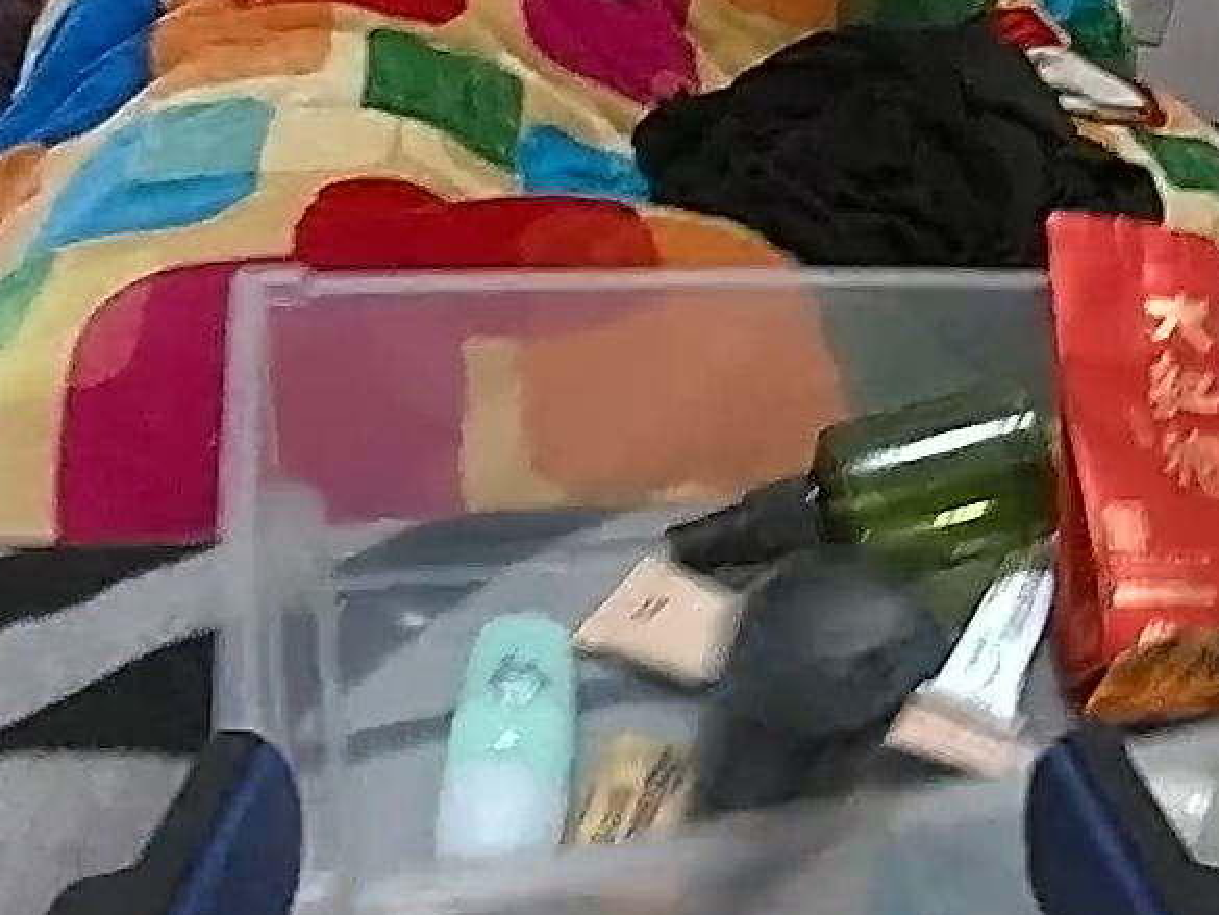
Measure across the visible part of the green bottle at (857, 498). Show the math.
True span: about 9.5 cm
Endpoints: (669, 533), (1053, 463)
Span in pixels = sqrt((1053 - 669)^2 + (533 - 463)^2) = 390 px
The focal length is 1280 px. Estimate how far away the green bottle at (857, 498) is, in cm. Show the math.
Distance = focal length * true span / span in pixels = 1280 * 9.5 / 390 = 31.2 cm
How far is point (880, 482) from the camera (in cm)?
29.9
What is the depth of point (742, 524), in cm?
30.8
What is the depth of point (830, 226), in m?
0.661
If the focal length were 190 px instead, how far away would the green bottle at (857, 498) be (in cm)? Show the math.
Distance = focal length * true span / span in pixels = 190 * 9.5 / 390 = 4.6 cm
